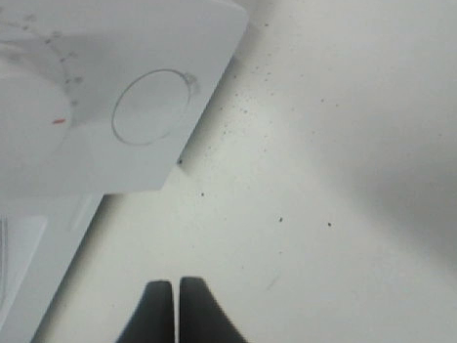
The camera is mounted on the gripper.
Operator: Ignore everything else; how wide is the round button near (x=151, y=106)?
Robot: 0.033 m
Operator: What's the distance to the round button near (x=151, y=106) from the camera position?
Robot: 0.182 m
